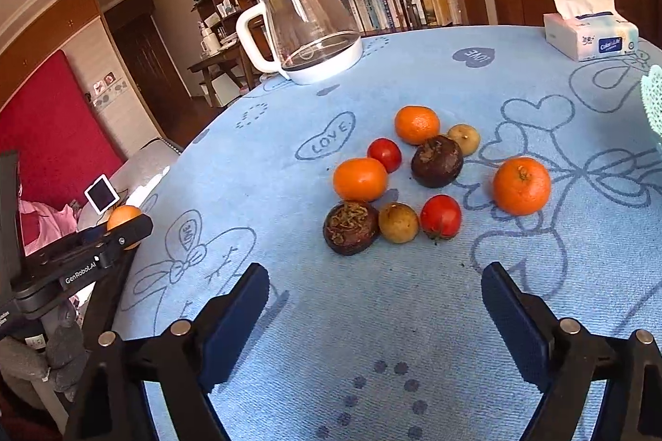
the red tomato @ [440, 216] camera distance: 17.4 centimeters
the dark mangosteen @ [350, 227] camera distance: 19.0 centimeters
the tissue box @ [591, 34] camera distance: 25.8 centimeters
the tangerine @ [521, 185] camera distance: 16.0 centimeters
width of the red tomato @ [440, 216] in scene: 2.6 centimeters
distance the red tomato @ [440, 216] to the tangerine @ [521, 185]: 5.4 centimeters
